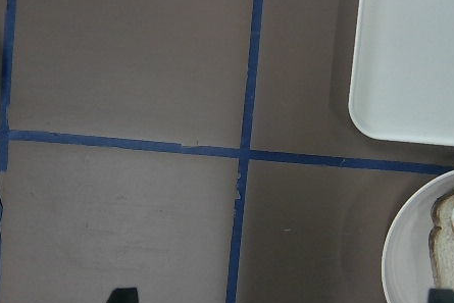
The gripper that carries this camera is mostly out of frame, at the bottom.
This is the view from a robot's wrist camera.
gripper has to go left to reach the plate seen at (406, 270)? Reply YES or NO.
NO
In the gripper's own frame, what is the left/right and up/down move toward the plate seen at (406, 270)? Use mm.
It's 152 millimetres right and 121 millimetres down in the gripper's frame.
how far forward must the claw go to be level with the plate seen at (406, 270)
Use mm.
Looks like 310 millimetres.
